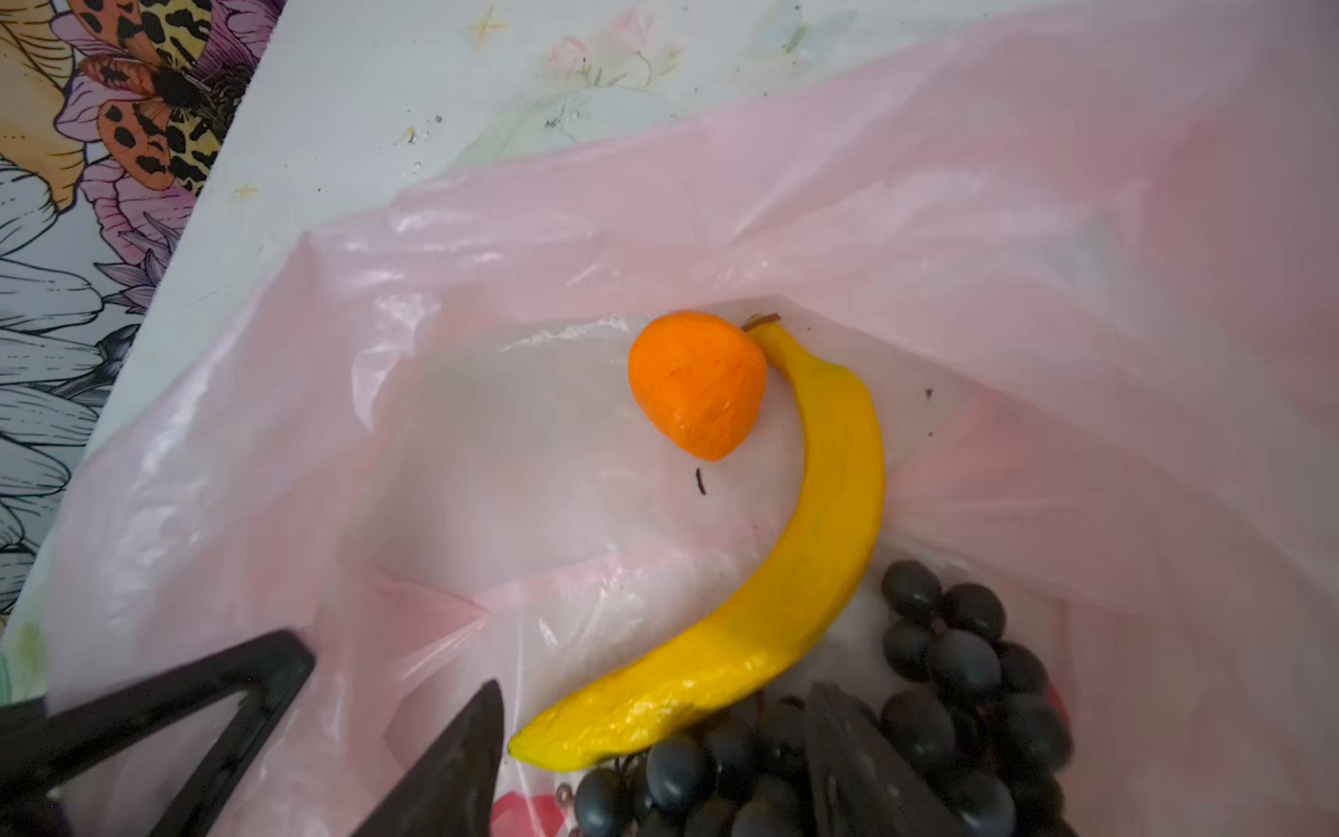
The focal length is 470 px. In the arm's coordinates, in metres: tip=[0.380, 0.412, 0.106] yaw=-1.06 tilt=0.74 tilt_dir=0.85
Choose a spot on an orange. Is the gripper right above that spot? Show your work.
Orange: pixel (694, 361)
Spot straight below the gripper: (709, 650)
Gap right in the picture ≈ 0.003 m
Gap up in the picture ≈ 0.087 m
Picture right, in the arm's axes = (cos(yaw), sin(yaw)) = (cos(-1.06), sin(-1.06)) = (0.489, -0.872)
Picture up, in the arm's axes = (-sin(yaw), cos(yaw)) = (0.872, 0.489)
Move = gap right × picture right + gap up × picture up = 0.003 × (0.489, -0.872) + 0.087 × (0.872, 0.489) = (0.077, 0.040) m
Target = tip + move = (0.380, 0.412) + (0.077, 0.040) = (0.457, 0.452) m
Length of the move = √(0.077² + 0.040²) = 0.087 m
Lined up (within 0.02 m)? 0.087 ≥ 0.02, so no
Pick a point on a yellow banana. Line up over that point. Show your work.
Yellow banana: pixel (764, 629)
Spot straight below the gripper: (709, 650)
Gap right in the picture ≈ 0.019 m
Gap up in the picture ≈ 0.007 m
Picture right, in the arm's axes = (cos(yaw), sin(yaw)) = (cos(-1.06), sin(-1.06)) = (0.489, -0.872)
Picture up, in the arm's axes = (-sin(yaw), cos(yaw)) = (0.872, 0.489)
Move = gap right × picture right + gap up × picture up = 0.019 × (0.489, -0.872) + 0.007 × (0.872, 0.489) = (0.015, -0.013) m
Target = tip + move = (0.380, 0.412) + (0.015, -0.013) = (0.395, 0.399) m
Length of the move = √(0.015² + (-0.013)²) = 0.01985 m
Lined up before moving (within 0.02 m)? 0.01985 < 0.02, so yes
